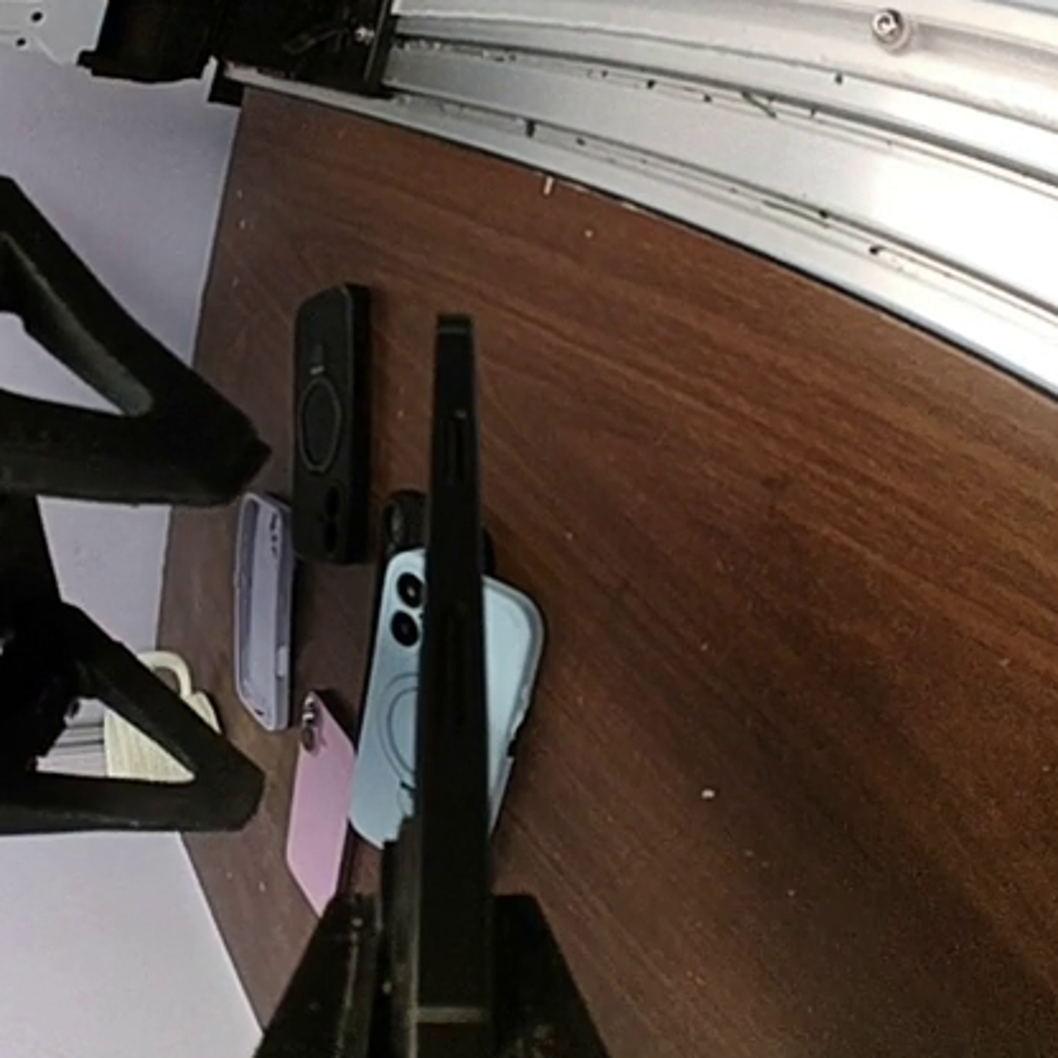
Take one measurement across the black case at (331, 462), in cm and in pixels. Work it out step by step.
Real size: about 14.7 cm
Edge pixels: (331, 288), (331, 560)
Size in the image = 560 - 288 = 272 px
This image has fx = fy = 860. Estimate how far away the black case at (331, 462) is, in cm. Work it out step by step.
Distance = focal length * real size / size in the image = 860 * 14.7 / 272 = 46.5 cm
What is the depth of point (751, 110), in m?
0.233
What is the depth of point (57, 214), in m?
0.658
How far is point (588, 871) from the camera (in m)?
0.299
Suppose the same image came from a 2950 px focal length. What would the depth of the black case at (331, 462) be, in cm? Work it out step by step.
Distance = focal length * real size / size in the image = 2950 * 14.7 / 272 = 159.4 cm
